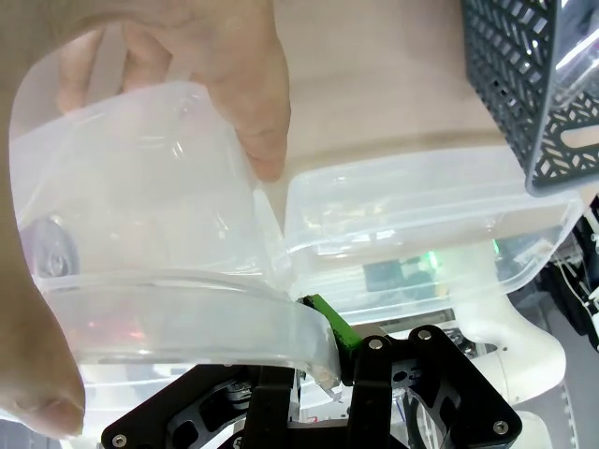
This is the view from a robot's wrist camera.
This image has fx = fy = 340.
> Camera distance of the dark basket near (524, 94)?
About 16.6 cm.
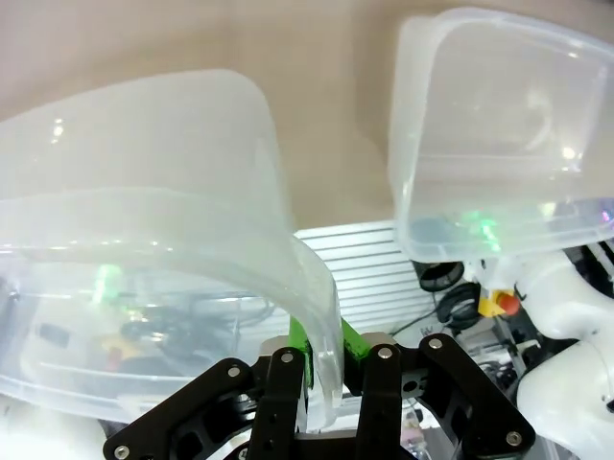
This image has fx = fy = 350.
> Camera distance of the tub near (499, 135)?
About 32.4 cm.
